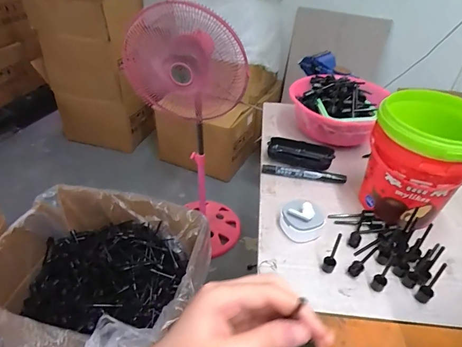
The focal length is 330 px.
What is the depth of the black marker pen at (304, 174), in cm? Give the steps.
Opposite edges: (261, 168), (346, 180)
Real span across the view ~ 14.0 cm
Apparent span = sqrt((346 - 261)**2 + (180 - 168)**2) = 86 px
Distance = focal length * real span / apparent span = 330 * 14.0 / 86 = 53.7 cm
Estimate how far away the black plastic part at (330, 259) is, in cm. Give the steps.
Opposite edges: (341, 233), (323, 271)
Real span across the view ~ 4.9 cm
Apparent span = sqrt((341 - 323)**2 + (271 - 233)**2) = 42 px
Distance = focal length * real span / apparent span = 330 * 4.9 / 42 = 38.5 cm
